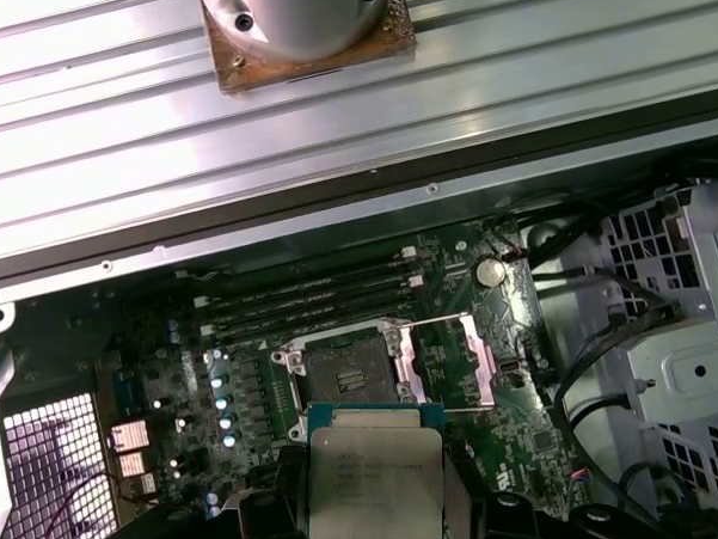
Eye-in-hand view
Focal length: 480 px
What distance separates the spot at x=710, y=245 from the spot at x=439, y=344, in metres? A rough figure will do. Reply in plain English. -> The straight-line distance between the spot at x=710, y=245 and the spot at x=439, y=344 is 0.17 m.
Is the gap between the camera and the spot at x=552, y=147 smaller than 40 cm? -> yes
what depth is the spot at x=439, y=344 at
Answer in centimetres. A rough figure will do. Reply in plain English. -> The spot at x=439, y=344 sits 34 cm from the camera.
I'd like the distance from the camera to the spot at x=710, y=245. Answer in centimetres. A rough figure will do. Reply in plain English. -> The spot at x=710, y=245 sits 26 cm from the camera.
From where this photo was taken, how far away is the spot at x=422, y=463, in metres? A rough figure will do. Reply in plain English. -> The z-distance from the camera to the spot at x=422, y=463 is 0.15 m.
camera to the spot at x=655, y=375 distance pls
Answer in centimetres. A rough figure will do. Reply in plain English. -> Relative to the camera, the spot at x=655, y=375 sits at a depth of 26 cm.
